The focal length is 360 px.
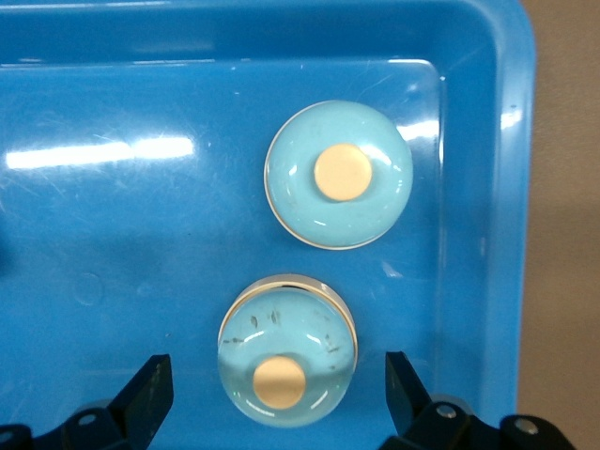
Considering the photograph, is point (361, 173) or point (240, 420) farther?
point (240, 420)

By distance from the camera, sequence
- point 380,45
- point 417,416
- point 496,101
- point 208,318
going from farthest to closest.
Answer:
point 208,318 > point 380,45 > point 496,101 > point 417,416

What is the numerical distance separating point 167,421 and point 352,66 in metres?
0.196

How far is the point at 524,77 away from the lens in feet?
0.432

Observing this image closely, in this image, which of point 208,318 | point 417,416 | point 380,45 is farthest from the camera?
point 208,318

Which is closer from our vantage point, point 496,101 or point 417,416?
point 417,416

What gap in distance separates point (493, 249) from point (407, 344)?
0.063m

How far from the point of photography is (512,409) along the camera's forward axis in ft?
0.469

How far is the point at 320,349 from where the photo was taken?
139 millimetres

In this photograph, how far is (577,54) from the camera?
0.159m

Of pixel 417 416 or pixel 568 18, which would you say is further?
pixel 568 18

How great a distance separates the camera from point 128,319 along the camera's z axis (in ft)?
0.593

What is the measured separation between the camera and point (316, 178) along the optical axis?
126 millimetres

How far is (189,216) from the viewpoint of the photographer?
0.174 m

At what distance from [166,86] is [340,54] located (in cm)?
8.1

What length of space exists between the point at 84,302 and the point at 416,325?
0.164m

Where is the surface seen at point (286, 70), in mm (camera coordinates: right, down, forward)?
(-6, -70, 165)

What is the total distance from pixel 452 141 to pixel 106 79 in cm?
16.1

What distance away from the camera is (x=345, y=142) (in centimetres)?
13.1

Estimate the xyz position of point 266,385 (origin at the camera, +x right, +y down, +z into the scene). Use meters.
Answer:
(-0.013, 0.060, 0.135)

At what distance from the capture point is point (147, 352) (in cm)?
18.2

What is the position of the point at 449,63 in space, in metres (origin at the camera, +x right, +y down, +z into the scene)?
(0.064, -0.069, 0.155)
